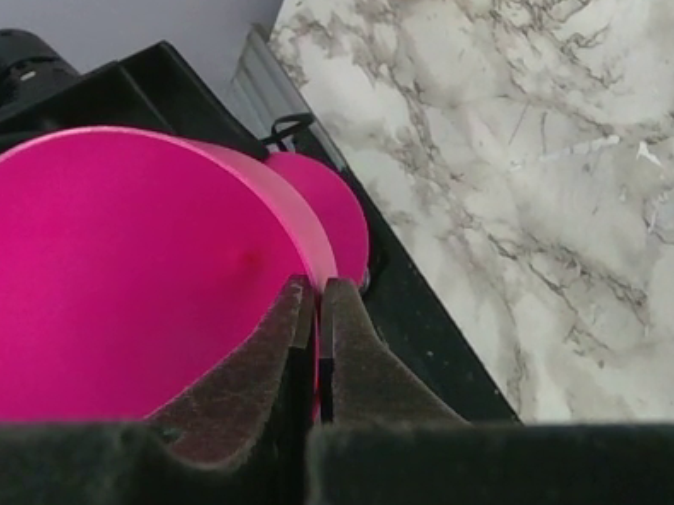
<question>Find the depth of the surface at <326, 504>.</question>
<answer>0.033 m</answer>
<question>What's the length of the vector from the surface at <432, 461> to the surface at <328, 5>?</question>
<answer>0.700 m</answer>
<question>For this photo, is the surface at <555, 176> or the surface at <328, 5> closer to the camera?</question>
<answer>the surface at <555, 176></answer>
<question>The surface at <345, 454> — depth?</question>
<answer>0.034 m</answer>
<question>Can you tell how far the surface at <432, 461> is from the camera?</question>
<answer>0.033 m</answer>
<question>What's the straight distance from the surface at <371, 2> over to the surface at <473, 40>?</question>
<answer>0.151 m</answer>
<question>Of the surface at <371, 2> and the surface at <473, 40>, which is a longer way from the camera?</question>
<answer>the surface at <371, 2></answer>
